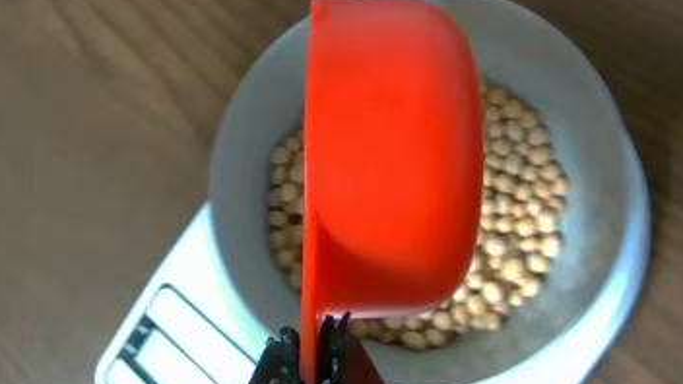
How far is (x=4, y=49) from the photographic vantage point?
13.17 inches

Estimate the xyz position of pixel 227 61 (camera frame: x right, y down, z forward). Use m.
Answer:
(-0.055, -0.063, 0.298)

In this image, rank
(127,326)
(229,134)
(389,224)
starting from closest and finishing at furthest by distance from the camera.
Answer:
(389,224) → (229,134) → (127,326)

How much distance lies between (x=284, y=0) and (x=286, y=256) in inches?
5.52

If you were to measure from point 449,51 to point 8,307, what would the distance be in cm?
28.6

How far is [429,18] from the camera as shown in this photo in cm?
10.7

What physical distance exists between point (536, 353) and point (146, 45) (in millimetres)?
238

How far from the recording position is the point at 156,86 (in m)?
0.305

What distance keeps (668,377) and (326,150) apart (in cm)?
19.4

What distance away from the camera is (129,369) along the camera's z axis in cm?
26.5

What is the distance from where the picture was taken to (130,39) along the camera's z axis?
31.4 centimetres

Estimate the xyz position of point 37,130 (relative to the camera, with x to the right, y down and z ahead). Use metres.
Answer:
(-0.160, -0.032, 0.320)

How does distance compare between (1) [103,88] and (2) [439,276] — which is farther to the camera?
(1) [103,88]

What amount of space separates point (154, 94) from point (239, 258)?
14.3cm

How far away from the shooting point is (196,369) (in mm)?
255

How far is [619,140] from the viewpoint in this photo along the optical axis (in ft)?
0.544

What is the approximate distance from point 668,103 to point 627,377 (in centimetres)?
10.3

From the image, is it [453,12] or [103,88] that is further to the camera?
[103,88]

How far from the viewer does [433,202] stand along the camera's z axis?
0.096 metres

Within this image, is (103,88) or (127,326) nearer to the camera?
(127,326)

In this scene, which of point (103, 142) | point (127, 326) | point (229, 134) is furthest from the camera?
point (103, 142)

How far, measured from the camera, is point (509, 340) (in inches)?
7.32

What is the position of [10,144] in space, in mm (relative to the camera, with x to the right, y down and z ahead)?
(-177, -25, 323)
